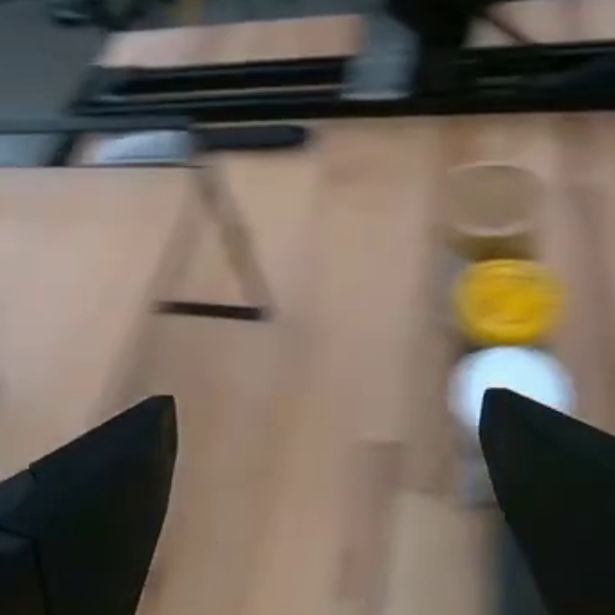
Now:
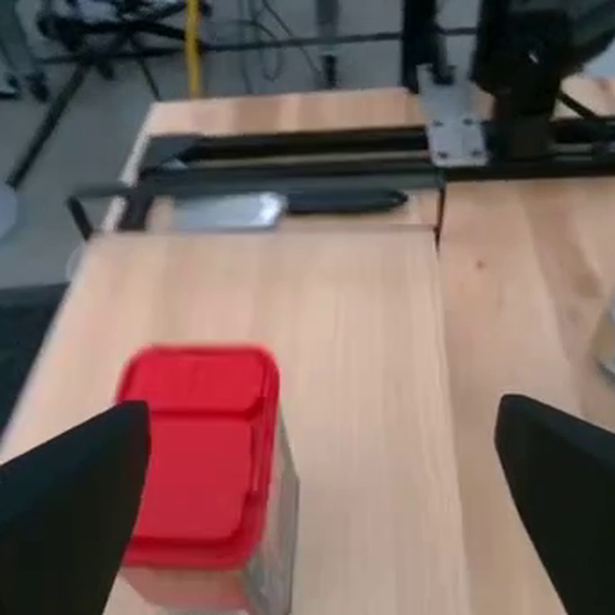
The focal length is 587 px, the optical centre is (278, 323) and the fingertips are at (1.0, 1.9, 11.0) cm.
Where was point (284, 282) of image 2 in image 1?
[73, 226]
